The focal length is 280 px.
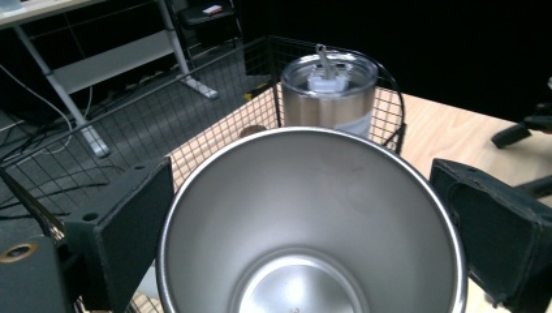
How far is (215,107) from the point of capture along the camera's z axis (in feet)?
5.791

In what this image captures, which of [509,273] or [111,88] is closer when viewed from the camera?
[509,273]

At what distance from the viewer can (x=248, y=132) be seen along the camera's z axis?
0.501 meters

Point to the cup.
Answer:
(313,221)

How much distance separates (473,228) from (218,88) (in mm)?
2025

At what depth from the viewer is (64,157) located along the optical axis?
155.1 centimetres

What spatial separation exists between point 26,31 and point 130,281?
1.917 metres

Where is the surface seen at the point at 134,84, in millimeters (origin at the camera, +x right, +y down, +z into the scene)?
(-1067, -547, 2122)

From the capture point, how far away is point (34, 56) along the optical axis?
137.2 cm

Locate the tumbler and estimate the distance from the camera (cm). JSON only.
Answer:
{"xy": [330, 91], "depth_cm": 23.6}

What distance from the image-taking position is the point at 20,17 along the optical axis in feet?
3.611

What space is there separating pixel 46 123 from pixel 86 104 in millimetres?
244

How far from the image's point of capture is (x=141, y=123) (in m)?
1.712

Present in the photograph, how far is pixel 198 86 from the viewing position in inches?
76.92

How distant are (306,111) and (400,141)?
0.466 feet

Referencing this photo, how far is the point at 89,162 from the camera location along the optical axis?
1.497m

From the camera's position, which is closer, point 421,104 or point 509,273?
point 509,273

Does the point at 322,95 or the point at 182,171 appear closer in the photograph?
the point at 322,95

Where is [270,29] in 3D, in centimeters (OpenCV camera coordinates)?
(-2.8, -60.1, 133.1)
